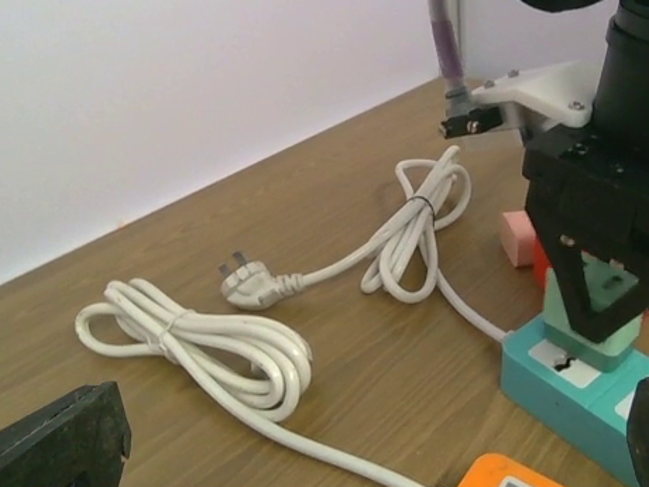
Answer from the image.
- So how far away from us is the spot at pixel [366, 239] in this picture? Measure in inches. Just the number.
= 17.5
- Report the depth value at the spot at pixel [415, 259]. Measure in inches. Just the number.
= 16.1
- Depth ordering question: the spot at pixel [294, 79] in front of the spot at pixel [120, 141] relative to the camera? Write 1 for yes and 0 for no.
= 0
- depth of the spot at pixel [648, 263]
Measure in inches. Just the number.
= 7.3
